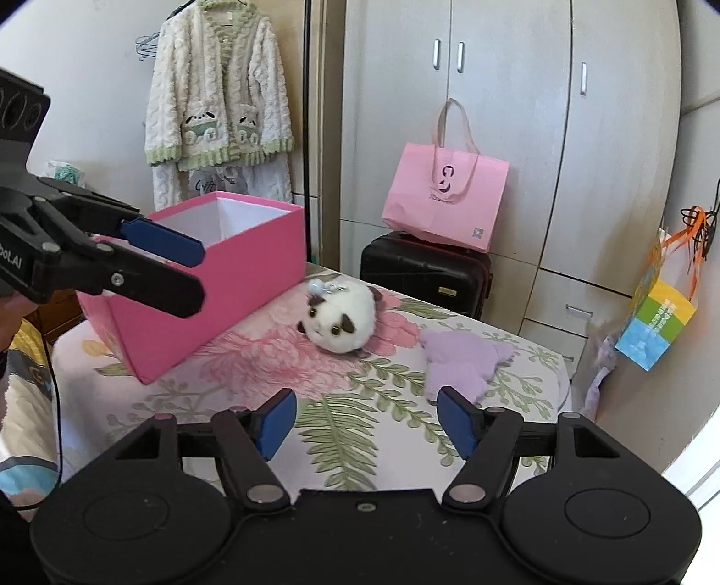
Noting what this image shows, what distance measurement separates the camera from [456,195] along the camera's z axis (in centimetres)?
87.1

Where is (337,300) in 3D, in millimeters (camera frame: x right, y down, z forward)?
(-22, 8, 337)

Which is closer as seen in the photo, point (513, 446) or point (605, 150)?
point (513, 446)

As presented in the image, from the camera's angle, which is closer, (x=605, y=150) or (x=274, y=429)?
(x=274, y=429)

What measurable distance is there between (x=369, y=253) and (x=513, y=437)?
914 mm

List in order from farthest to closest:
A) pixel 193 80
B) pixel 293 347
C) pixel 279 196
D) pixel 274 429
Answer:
pixel 279 196
pixel 193 80
pixel 293 347
pixel 274 429

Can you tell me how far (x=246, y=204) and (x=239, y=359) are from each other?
0.270 m

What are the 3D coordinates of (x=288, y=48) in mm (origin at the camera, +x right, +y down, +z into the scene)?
(-287, -983, 1091)

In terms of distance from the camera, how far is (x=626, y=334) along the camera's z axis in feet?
1.753

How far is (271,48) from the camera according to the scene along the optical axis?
1.002m

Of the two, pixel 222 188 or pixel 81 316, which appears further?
pixel 222 188

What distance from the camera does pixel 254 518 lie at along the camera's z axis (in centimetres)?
4.6

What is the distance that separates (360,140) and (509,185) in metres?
0.497

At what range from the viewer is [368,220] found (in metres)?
1.178

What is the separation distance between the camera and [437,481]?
23.1 cm

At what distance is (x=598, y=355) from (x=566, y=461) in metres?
1.050

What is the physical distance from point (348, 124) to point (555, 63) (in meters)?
0.686

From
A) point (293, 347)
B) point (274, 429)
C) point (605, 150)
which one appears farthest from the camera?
point (605, 150)

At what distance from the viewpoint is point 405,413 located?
29.3cm

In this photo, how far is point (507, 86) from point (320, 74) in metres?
0.708

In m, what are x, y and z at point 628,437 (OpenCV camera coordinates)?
(0.615, 0.316, 0.546)

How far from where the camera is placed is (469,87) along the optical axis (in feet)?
2.691

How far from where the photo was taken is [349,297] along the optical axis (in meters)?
0.341
